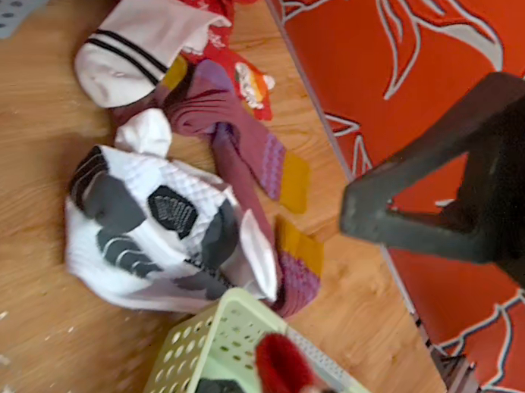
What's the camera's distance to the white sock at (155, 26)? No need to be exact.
47 centimetres
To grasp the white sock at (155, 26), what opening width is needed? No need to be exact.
8 centimetres
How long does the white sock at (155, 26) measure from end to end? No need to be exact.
12 centimetres
